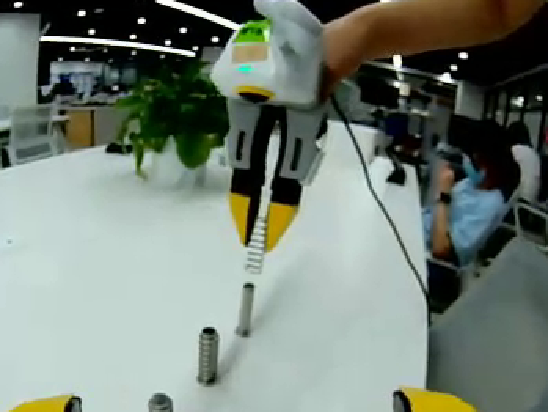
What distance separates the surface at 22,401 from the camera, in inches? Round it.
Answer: The surface at 22,401 sits about 7 inches away.
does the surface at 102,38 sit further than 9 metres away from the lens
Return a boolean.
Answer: False
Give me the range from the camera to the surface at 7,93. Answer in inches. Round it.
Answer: Its depth is about 154 inches.
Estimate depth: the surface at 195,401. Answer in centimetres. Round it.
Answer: Looks like 23 centimetres.
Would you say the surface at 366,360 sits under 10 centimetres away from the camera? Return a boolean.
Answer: False
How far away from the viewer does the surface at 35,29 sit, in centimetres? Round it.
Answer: I'd estimate 405 centimetres.
